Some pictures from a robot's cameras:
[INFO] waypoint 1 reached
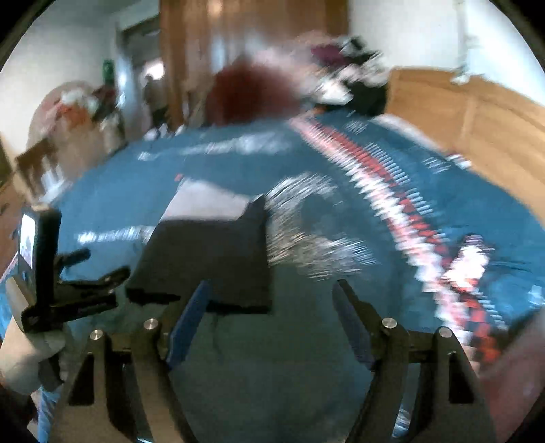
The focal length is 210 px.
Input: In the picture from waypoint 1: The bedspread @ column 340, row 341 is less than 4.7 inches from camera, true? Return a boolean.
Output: False
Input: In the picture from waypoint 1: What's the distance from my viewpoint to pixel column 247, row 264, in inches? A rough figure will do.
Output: Approximately 13 inches.
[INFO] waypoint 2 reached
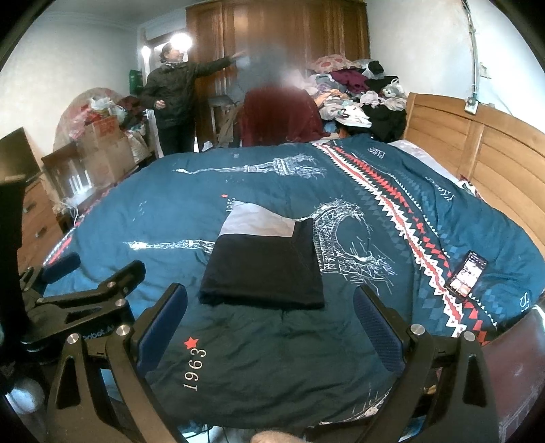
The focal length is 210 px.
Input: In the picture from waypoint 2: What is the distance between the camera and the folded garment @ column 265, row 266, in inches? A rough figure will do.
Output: Roughly 18 inches.
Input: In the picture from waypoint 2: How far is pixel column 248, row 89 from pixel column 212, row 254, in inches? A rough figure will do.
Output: Roughly 75 inches in a straight line.
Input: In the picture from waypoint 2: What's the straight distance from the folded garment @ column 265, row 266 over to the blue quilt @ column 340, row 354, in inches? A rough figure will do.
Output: They're about 10 inches apart.
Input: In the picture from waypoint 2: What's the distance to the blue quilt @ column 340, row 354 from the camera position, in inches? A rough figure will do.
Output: The depth is 12 inches.
